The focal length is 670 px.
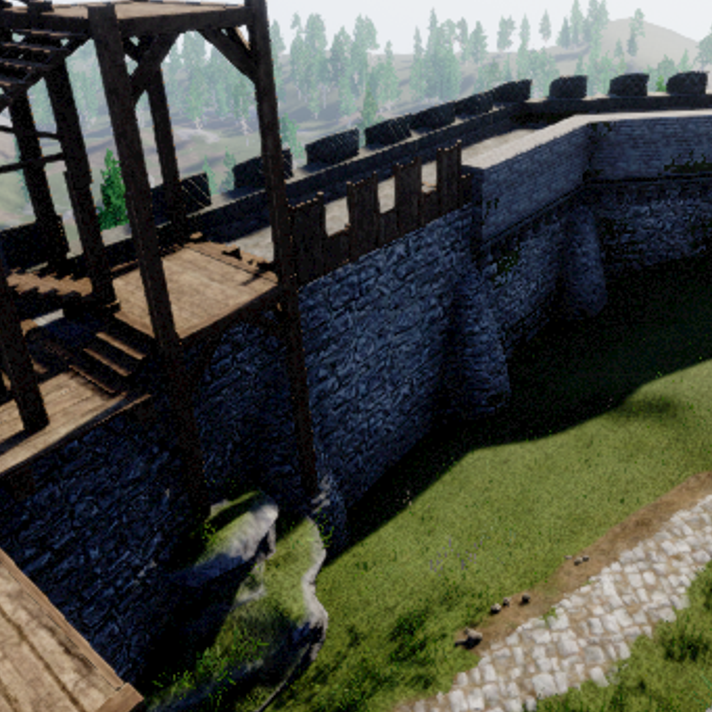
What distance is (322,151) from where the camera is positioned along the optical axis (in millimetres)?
21542

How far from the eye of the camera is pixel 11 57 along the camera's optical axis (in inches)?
439

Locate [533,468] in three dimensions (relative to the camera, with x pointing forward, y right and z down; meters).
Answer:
(21.26, 5.65, 3.41)

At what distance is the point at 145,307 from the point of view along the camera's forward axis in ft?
48.2

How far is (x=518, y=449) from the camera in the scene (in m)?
22.3

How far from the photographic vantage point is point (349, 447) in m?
21.0

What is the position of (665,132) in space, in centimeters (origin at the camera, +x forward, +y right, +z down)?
(2551, 1292, -932)

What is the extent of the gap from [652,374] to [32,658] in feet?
67.5

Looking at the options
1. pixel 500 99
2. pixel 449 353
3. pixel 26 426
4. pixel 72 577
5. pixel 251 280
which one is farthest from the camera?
pixel 500 99

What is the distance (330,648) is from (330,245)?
9.24 m

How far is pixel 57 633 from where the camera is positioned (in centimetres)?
904

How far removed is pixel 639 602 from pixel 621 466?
5828mm

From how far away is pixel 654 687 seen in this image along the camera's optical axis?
13.4 metres

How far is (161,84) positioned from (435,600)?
1354 centimetres

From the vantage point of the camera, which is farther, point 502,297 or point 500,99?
point 500,99

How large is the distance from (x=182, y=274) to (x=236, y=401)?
10.8ft

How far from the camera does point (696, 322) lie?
25.3 m

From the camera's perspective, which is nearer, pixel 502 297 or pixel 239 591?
pixel 239 591

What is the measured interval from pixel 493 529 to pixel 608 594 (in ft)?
13.3

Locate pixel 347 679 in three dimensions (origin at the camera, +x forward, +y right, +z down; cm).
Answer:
(1526, -4, 653)

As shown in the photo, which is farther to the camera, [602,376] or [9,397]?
[602,376]

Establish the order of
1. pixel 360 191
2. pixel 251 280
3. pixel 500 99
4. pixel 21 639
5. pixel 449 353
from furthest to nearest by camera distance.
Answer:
1. pixel 500 99
2. pixel 449 353
3. pixel 360 191
4. pixel 251 280
5. pixel 21 639

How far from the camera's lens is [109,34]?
1022 centimetres
